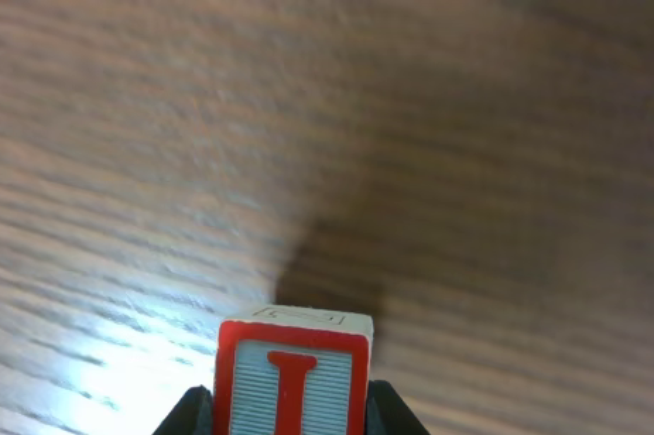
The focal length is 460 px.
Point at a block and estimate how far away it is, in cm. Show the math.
Pixel: (291, 360)
Endpoints: (215, 387), (365, 402)
Size in the image = √((365 - 215)² + (402 - 387)²) = 151 px
Real size ≈ 2.8 cm
Depth = focal length × real size / size in the image = 460 × 2.8 / 151 = 8.5 cm
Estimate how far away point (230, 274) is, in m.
0.127
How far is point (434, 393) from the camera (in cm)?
12.7
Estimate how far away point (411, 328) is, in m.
0.125
